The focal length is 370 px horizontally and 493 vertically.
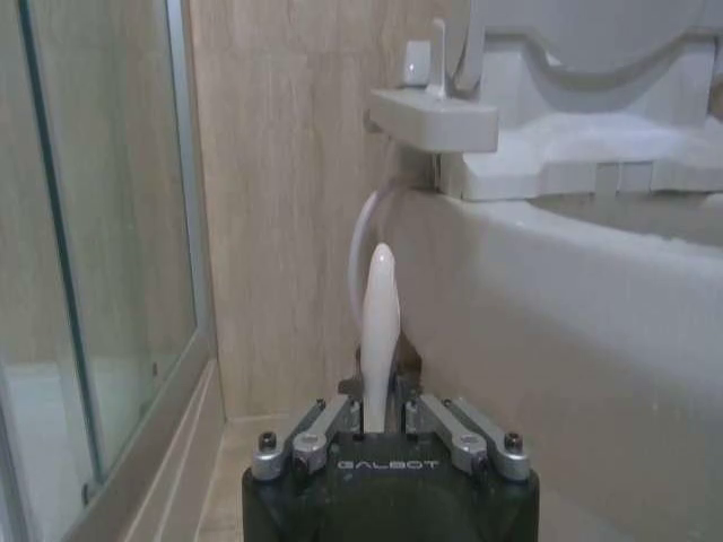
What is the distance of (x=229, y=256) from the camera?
2.562 ft

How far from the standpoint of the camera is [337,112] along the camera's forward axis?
765 mm

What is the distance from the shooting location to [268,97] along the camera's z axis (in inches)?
29.37

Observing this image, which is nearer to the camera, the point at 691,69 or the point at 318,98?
the point at 691,69

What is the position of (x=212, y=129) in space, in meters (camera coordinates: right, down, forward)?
(-0.313, -0.227, 0.744)

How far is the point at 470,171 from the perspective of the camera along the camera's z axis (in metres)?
0.388

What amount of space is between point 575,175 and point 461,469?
40.4cm

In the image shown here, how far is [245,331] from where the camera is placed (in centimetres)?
80.4

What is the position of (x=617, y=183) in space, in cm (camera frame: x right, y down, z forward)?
(30.7, -8.6, 44.2)

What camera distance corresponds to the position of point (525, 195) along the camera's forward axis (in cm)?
40.4

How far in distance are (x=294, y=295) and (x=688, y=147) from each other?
681 millimetres

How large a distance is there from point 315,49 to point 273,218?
0.274m

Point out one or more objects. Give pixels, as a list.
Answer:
- thin white toilet brush (377, 328)

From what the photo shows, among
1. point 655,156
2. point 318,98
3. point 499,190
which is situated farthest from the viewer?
point 318,98

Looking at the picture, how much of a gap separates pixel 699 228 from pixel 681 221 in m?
0.018

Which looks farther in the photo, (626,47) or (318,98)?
(318,98)

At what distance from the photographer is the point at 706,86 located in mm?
468

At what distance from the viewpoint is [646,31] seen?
1.467ft
